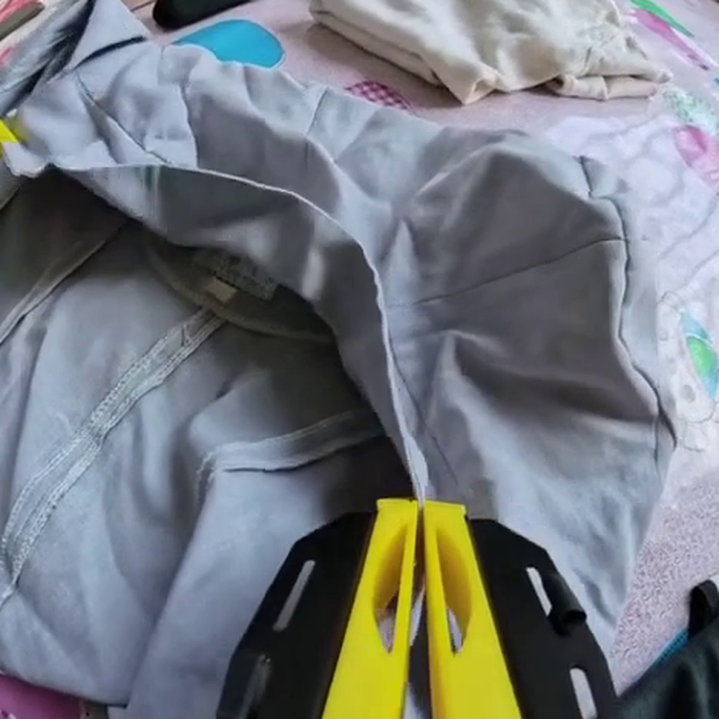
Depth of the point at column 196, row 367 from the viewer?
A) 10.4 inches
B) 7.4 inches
A
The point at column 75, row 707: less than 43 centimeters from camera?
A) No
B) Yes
B
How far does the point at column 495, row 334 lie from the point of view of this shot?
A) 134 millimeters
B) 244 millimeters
B
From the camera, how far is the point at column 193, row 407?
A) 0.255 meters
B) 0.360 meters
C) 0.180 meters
A
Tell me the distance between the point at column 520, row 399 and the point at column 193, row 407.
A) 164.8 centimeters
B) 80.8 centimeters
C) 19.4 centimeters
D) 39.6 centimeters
C
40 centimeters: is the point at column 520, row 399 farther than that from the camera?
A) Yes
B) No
B
